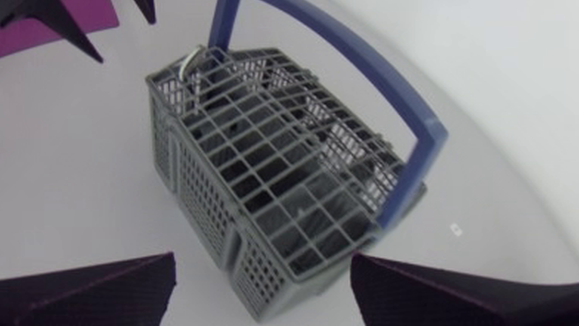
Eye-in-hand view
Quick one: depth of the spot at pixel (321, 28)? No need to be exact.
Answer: About 0.19 meters.
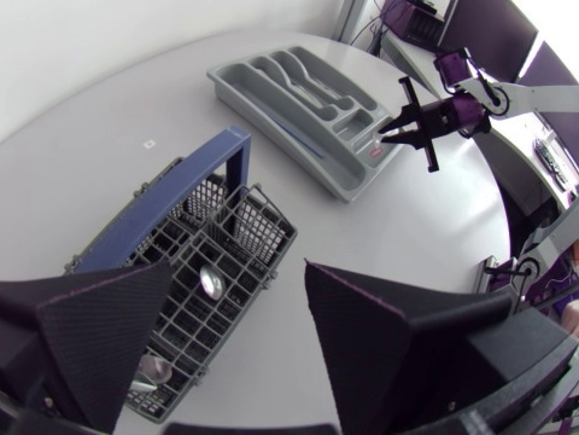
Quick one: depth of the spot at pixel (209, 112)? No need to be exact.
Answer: About 0.47 meters.
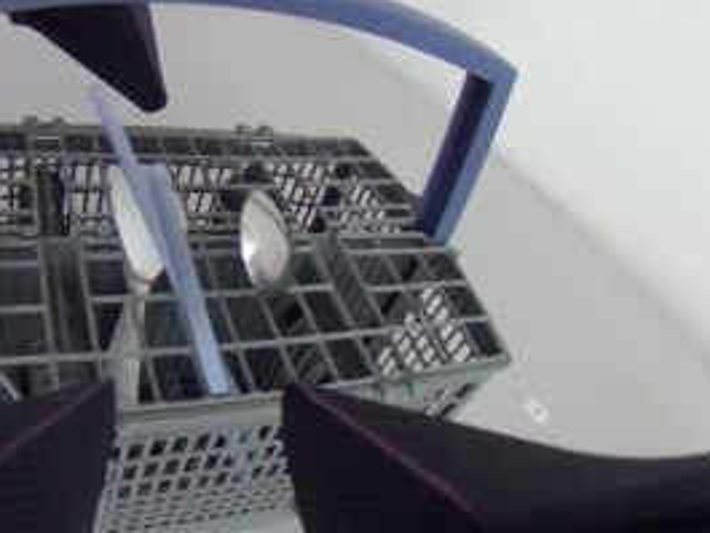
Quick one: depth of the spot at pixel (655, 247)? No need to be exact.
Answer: About 0.58 meters.
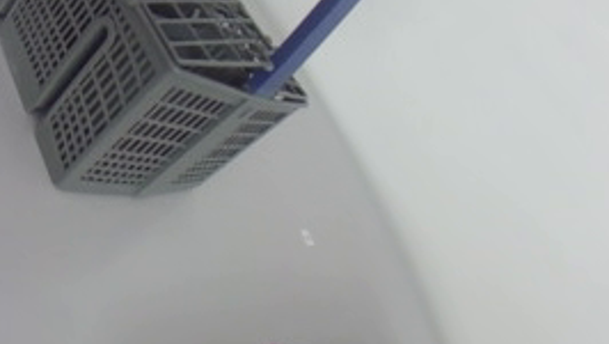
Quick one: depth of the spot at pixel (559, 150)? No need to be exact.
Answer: About 0.67 meters.
